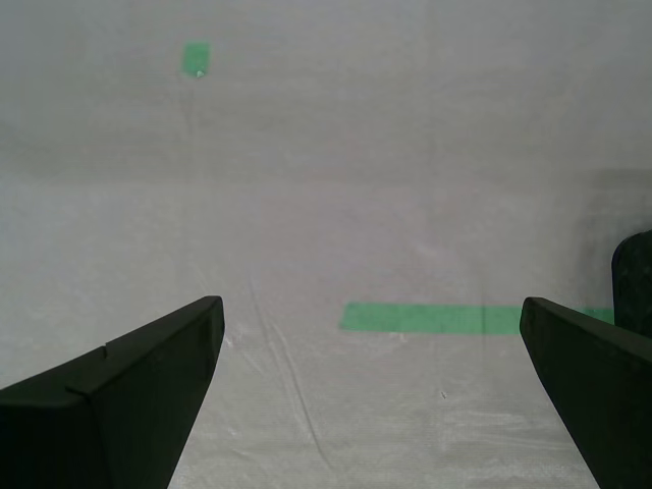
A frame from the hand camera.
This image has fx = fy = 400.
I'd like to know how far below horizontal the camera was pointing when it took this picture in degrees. 83°
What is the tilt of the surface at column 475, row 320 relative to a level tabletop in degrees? 1°
